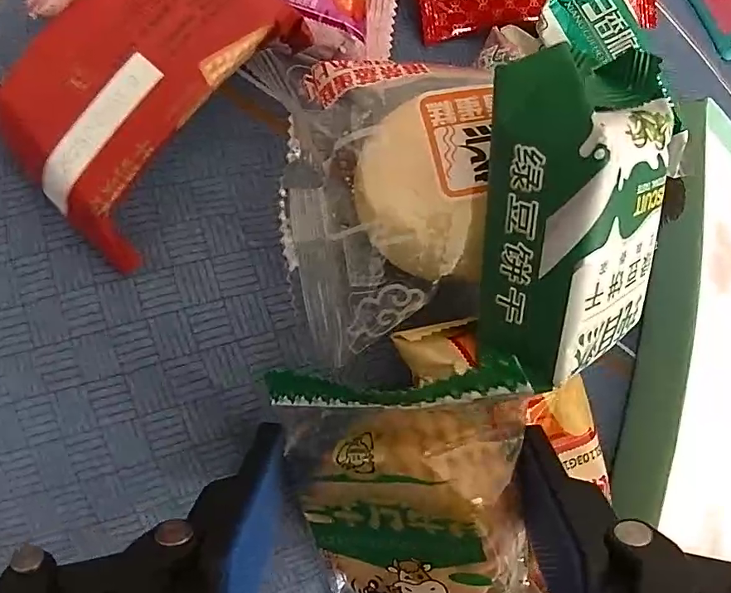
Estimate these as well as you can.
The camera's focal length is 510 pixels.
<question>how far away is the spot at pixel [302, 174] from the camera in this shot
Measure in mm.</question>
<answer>115</answer>
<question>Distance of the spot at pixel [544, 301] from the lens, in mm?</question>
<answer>100</answer>
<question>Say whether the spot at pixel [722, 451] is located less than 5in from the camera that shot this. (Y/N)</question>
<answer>N</answer>
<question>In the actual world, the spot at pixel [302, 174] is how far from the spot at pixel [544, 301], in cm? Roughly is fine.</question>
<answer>6</answer>
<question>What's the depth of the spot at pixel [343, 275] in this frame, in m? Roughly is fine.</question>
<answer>0.12</answer>
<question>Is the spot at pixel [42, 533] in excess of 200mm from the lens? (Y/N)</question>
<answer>N</answer>
